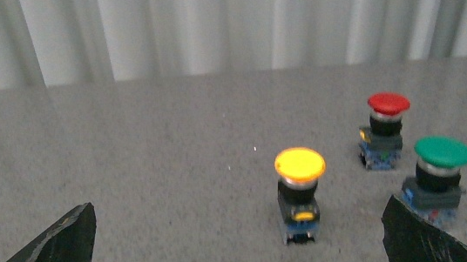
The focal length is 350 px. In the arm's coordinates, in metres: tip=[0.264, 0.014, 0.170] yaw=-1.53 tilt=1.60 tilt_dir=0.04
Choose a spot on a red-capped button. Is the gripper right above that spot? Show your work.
Red-capped button: pixel (386, 103)
Spot straight below the gripper: below the picture
Offset right in the picture ≈ 0.169 m
Offset up in the picture ≈ 0.237 m
Picture right, in the arm's axes = (cos(yaw), sin(yaw)) = (cos(-1.53), sin(-1.53)) = (0.041, -0.999)
Picture up, in the arm's axes = (-sin(yaw), cos(yaw)) = (0.999, 0.041)
Move = offset right × picture right + offset up × picture up = 0.169 × (0.041, -0.999) + 0.237 × (0.999, 0.041) = (0.244, -0.159) m
New position = tip + move = (0.264, 0.014) + (0.244, -0.159) = (0.508, -0.145) m
Distance to move = √(0.244² + (-0.159)²) = 0.291 m
Lined up (within 0.02 m)? 0.291 ≥ 0.02, so no
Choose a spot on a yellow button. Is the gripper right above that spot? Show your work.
Yellow button: pixel (297, 164)
Spot straight below the gripper: below the picture
Offset right in the picture ≈ 0.060 m
Offset up in the picture ≈ 0.151 m
Picture right, in the arm's axes = (cos(yaw), sin(yaw)) = (cos(-1.53), sin(-1.53)) = (0.041, -0.999)
Picture up, in the arm's axes = (-sin(yaw), cos(yaw)) = (0.999, 0.041)
Move = offset right × picture right + offset up × picture up = 0.060 × (0.041, -0.999) + 0.151 × (0.999, 0.041) = (0.153, -0.054) m
New position = tip + move = (0.264, 0.014) + (0.153, -0.054) = (0.417, -0.040) m
Distance to move = √(0.153² + (-0.054)²) = 0.162 m
Lined up (within 0.02 m)? 0.162 ≥ 0.02, so no
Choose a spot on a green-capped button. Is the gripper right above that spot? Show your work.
Green-capped button: pixel (440, 151)
Spot straight below the gripper: below the picture
Offset right in the picture ≈ 0.172 m
Offset up in the picture ≈ 0.152 m
Picture right, in the arm's axes = (cos(yaw), sin(yaw)) = (cos(-1.53), sin(-1.53)) = (0.041, -0.999)
Picture up, in the arm's axes = (-sin(yaw), cos(yaw)) = (0.999, 0.041)
Move = offset right × picture right + offset up × picture up = 0.172 × (0.041, -0.999) + 0.152 × (0.999, 0.041) = (0.159, -0.166) m
New position = tip + move = (0.264, 0.014) + (0.159, -0.166) = (0.423, -0.152) m
Distance to move = √(0.159² + (-0.166)²) = 0.230 m
Lined up (within 0.02 m)? 0.230 ≥ 0.02, so no
